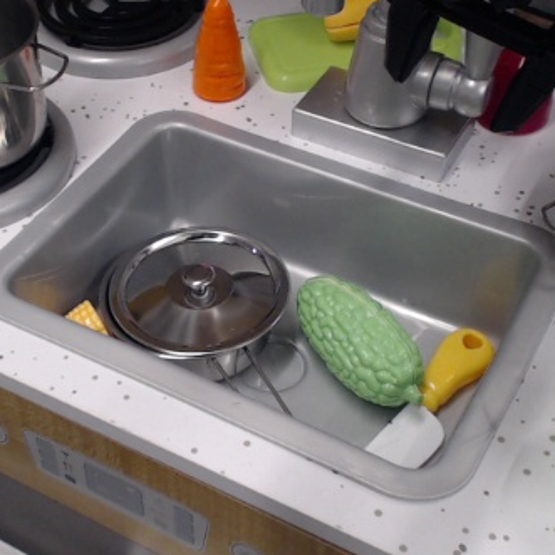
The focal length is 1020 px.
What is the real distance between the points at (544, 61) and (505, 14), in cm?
3.0
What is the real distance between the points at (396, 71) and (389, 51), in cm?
1.1
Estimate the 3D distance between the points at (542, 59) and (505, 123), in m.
0.04
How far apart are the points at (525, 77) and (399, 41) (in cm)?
5.8
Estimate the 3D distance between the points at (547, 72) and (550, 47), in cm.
1.0
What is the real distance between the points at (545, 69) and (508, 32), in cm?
2.3
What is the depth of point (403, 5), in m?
0.44
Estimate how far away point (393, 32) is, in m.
0.45
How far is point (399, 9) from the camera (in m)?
0.44
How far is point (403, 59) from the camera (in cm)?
46.0
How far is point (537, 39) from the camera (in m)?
0.43
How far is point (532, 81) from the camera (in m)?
0.43
